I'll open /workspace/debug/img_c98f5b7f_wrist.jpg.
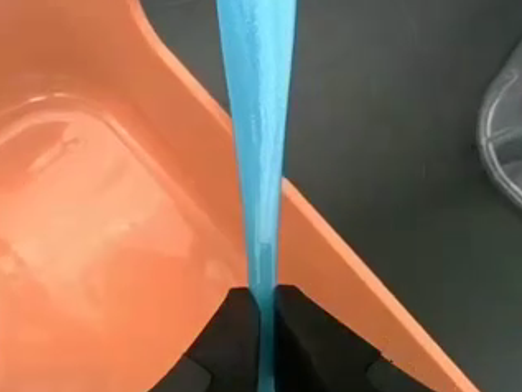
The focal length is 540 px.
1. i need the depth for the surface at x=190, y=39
Approximately 18.3 centimetres.
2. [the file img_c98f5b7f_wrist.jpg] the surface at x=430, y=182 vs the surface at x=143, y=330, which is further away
I think the surface at x=430, y=182.
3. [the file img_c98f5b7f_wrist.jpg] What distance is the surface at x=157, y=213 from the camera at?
16.8 centimetres from the camera.
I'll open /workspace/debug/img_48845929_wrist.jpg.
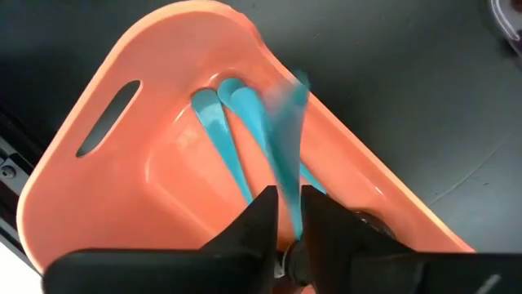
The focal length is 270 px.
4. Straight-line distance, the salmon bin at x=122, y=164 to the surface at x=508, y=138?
Roughly 24.3 centimetres in a straight line.
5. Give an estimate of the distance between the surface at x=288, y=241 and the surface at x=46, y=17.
I get 21.6 centimetres.
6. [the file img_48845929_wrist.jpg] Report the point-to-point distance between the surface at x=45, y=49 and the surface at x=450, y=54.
Close to 25.6 centimetres.
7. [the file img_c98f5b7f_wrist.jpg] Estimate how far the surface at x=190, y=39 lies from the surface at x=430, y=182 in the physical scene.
It comes to 9.7 centimetres.
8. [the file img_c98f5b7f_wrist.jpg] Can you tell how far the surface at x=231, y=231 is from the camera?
Around 16.8 centimetres.
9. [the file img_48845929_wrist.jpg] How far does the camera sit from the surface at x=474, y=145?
Its depth is about 16.9 centimetres.
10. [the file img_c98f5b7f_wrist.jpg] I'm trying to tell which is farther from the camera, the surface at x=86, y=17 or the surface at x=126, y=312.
The surface at x=126, y=312 is further away.
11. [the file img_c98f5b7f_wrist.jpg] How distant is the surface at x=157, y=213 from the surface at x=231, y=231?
Somewhere around 2.4 centimetres.
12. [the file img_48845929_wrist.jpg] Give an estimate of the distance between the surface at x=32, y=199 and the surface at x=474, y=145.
That's roughly 24.2 centimetres.
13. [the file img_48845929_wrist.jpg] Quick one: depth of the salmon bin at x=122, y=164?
About 16.4 centimetres from the camera.
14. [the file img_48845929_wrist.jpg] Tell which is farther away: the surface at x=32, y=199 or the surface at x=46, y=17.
That would be the surface at x=46, y=17.
